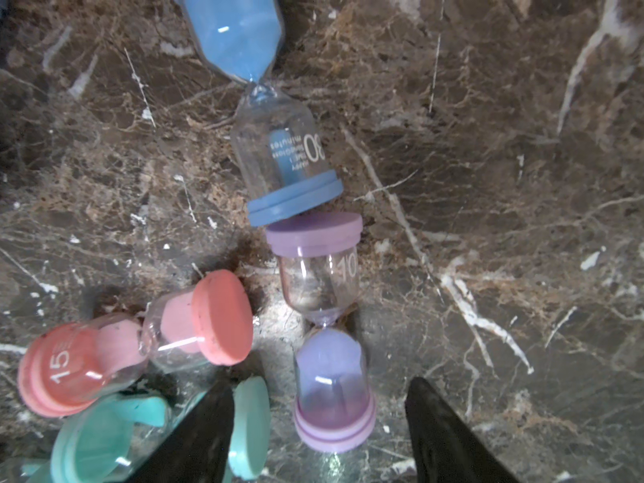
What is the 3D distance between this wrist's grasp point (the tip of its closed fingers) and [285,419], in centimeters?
10.0

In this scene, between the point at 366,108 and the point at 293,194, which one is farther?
the point at 366,108

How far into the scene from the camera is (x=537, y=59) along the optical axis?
128 millimetres

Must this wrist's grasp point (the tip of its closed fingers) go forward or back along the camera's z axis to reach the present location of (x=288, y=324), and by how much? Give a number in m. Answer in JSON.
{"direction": "forward", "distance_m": 0.064}

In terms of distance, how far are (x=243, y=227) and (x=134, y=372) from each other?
9.0 centimetres

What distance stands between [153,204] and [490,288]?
7.48 inches

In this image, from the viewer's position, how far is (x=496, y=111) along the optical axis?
133 millimetres

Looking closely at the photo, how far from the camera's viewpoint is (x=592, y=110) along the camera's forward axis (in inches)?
5.20

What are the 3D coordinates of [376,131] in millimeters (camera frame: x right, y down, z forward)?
(27, -51, 135)

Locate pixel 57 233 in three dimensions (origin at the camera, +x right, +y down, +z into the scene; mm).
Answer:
(-147, -4, 149)

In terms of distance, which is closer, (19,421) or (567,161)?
(567,161)

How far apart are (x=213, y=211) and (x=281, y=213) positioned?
6.0 cm

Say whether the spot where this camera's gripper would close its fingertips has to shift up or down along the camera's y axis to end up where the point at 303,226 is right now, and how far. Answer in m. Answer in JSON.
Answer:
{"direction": "up", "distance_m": 0.056}

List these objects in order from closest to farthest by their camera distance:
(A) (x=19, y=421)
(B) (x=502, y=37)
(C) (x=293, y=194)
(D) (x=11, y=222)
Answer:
(C) (x=293, y=194), (B) (x=502, y=37), (D) (x=11, y=222), (A) (x=19, y=421)

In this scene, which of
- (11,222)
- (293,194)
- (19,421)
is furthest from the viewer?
(19,421)

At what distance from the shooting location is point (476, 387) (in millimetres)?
167

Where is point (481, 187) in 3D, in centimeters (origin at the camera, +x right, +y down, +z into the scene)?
(8.3, -2.6, 14.1)

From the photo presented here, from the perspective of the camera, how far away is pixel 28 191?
0.472 feet

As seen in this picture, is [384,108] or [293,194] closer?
[293,194]

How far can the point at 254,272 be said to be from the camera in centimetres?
15.2

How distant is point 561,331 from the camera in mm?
158

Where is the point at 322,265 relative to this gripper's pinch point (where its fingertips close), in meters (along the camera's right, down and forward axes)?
(0.000, -0.041, 0.016)

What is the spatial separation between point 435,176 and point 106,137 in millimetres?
170

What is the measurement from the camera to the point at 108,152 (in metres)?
0.139

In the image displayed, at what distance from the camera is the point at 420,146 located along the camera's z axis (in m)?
0.137

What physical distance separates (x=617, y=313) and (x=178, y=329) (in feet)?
0.770

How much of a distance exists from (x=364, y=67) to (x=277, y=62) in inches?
1.64
